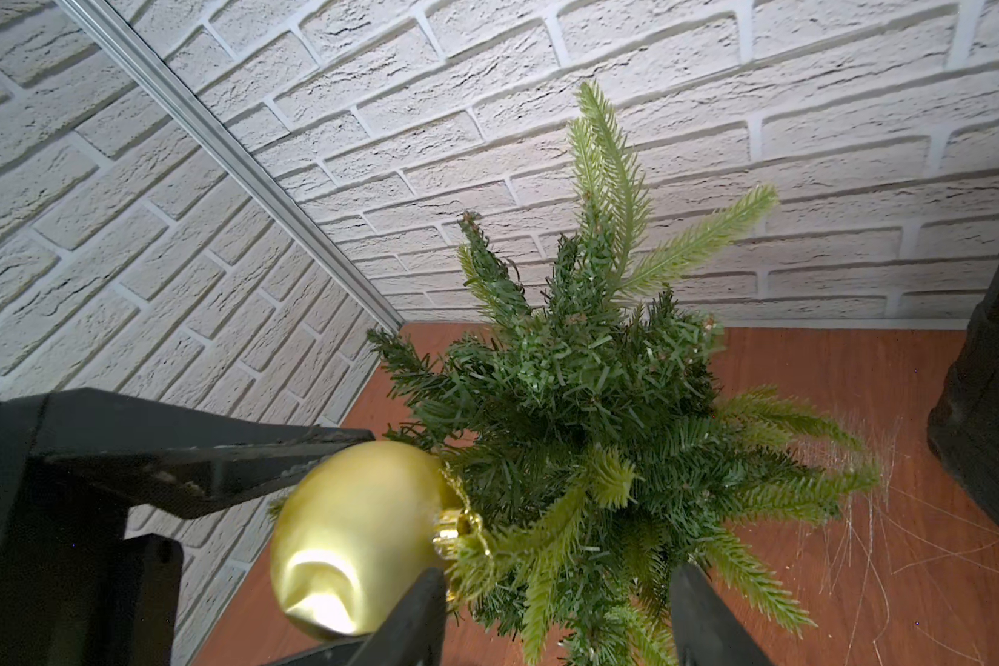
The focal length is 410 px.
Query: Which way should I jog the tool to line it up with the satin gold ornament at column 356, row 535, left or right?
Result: I'd say left.
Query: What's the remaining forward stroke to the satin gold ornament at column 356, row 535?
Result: 1.9cm along the approach axis.
